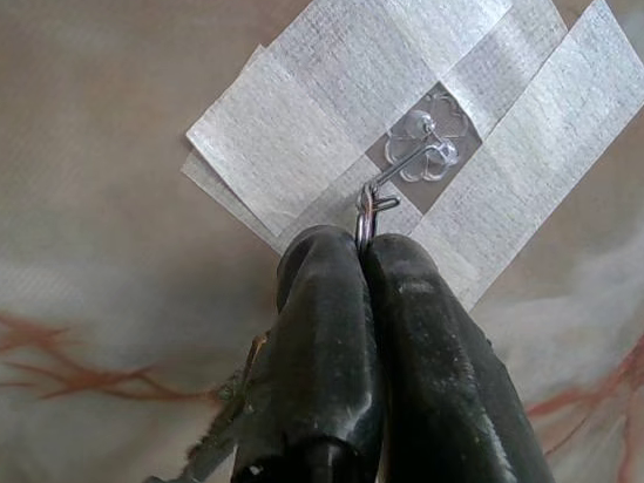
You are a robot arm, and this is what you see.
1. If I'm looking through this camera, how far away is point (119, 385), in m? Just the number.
0.121
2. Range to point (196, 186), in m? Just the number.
0.107
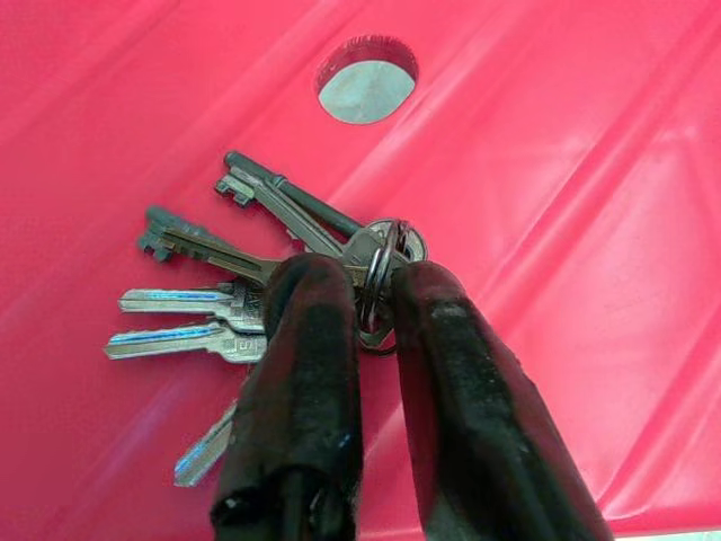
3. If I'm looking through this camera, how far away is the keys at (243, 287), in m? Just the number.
0.116
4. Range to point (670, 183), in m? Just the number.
0.127
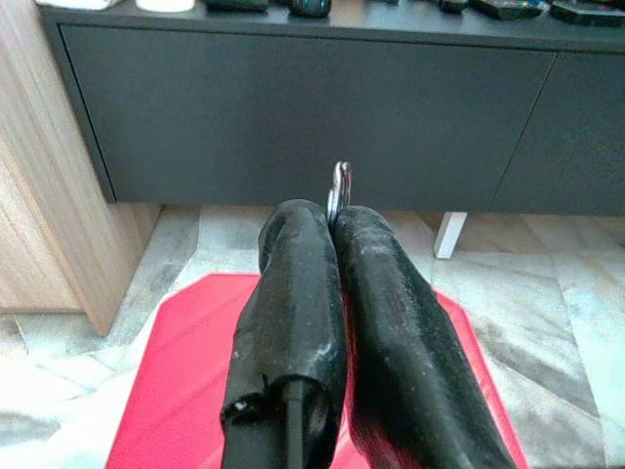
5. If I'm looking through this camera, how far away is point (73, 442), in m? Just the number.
0.645
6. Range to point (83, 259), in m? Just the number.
0.700
